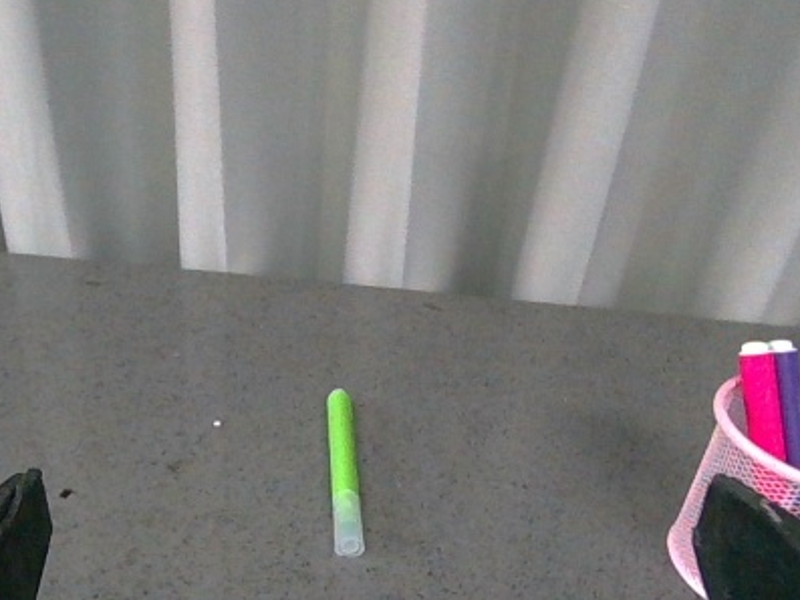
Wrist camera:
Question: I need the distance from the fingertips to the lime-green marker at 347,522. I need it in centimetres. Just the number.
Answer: 34.5

